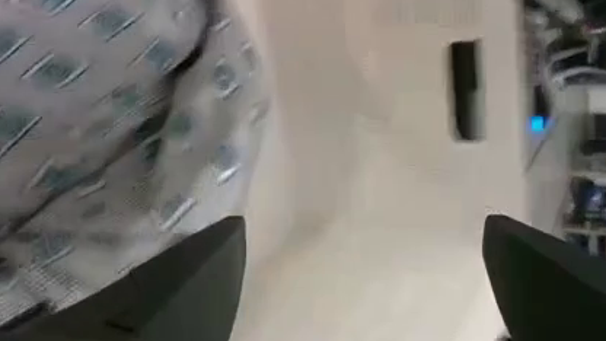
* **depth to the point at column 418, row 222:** 0.414 meters.
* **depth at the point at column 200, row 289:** 0.080 meters.
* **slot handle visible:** True.
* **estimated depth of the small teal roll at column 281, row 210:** Not visible.
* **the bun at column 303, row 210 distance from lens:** Bun not found.
